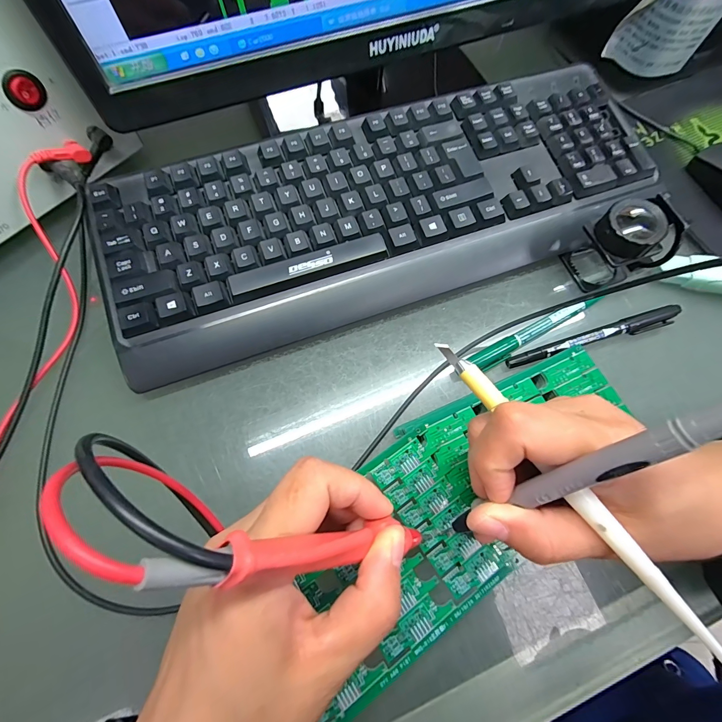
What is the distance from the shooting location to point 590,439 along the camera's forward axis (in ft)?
0.415

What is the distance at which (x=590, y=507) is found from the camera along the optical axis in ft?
0.444

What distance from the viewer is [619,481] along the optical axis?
0.423ft

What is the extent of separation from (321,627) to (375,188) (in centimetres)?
26.3

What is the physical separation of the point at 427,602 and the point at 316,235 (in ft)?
0.767

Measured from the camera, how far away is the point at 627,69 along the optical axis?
0.344 m

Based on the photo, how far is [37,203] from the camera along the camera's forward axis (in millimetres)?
266

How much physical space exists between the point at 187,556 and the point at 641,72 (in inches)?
20.73

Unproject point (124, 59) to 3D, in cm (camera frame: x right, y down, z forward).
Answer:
(-14.7, -18.8, 21.5)

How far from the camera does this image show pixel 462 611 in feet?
0.570

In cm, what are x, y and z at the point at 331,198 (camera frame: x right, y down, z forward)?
(-2.2, -12.0, 25.4)

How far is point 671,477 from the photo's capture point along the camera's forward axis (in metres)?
0.131

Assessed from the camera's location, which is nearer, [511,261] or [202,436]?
[202,436]

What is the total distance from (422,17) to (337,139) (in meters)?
0.105

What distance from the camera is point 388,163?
0.868 feet

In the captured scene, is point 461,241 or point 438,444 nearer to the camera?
point 438,444

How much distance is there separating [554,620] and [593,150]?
34.0 centimetres

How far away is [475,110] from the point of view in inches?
11.10

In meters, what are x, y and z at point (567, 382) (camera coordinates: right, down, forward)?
(0.130, 0.014, 0.217)

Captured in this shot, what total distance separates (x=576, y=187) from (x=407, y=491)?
268 mm

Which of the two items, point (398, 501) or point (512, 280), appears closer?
point (398, 501)

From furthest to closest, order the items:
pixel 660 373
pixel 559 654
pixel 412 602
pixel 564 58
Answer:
pixel 564 58 > pixel 660 373 > pixel 559 654 > pixel 412 602

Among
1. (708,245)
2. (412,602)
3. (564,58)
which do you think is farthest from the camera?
(564,58)
